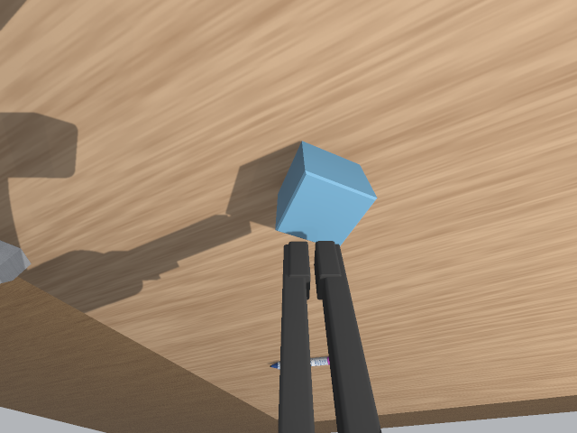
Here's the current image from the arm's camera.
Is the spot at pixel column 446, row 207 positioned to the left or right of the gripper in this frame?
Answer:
The spot at pixel column 446, row 207? right.
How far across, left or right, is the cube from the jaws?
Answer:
Roughly 6 mm to the right for the cube.
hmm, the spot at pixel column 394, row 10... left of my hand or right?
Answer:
Right, no doubt.
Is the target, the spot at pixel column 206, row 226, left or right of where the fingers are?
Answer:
Should be left.
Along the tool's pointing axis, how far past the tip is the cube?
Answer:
The cube is 16 mm ahead.
